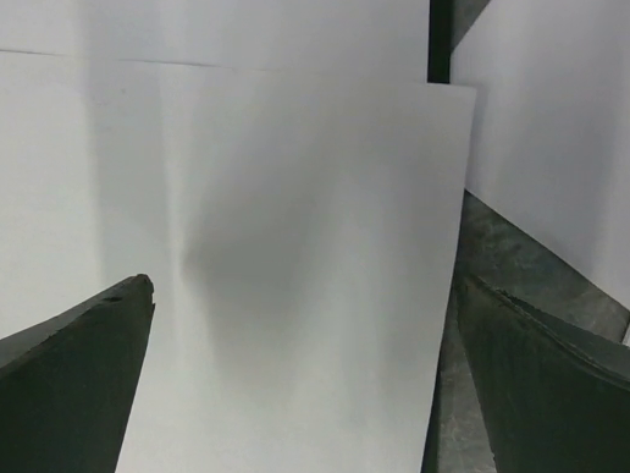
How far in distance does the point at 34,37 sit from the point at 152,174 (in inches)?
2.26

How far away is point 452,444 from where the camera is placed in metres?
0.167

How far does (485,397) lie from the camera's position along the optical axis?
12.9 cm

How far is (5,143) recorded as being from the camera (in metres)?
0.175

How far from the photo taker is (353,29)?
0.144 m

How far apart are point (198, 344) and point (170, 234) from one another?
0.038m

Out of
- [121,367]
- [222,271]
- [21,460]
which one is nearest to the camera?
[21,460]

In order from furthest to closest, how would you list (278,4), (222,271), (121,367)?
(222,271), (278,4), (121,367)

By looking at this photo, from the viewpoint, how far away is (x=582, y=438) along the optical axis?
3.30 inches

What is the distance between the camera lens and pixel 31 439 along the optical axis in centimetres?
8.5

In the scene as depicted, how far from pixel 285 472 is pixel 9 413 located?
0.400ft

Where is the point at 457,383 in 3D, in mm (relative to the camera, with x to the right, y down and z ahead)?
(43, 45, 162)

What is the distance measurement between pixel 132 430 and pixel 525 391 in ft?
0.475

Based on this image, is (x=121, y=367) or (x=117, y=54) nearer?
(x=121, y=367)

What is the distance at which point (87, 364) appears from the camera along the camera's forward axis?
107 millimetres

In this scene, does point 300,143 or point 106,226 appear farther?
point 106,226

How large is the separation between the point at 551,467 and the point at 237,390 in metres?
0.109

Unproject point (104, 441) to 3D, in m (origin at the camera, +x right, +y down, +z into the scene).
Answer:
(-0.046, 0.045, 0.116)

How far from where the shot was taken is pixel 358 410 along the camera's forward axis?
17.1cm

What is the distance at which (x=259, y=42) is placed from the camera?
0.492ft

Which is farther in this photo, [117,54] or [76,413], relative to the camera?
[117,54]

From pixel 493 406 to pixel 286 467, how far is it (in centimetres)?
8.8

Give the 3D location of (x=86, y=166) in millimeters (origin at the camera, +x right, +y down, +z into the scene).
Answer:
(-75, -23, 171)
